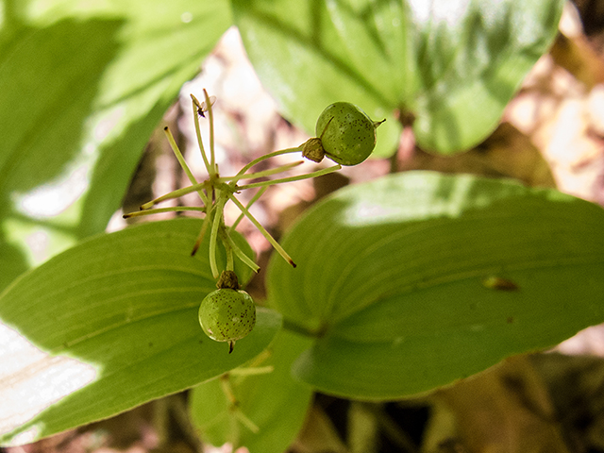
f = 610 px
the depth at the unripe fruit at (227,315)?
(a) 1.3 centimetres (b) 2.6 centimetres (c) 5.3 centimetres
c
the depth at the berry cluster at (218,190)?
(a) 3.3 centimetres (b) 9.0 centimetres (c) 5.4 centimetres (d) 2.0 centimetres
c
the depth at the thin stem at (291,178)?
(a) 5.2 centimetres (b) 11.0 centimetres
a
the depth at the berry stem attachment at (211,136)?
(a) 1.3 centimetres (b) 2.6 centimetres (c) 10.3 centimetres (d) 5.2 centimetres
d
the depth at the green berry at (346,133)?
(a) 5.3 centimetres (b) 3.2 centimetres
a
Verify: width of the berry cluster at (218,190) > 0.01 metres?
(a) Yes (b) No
a
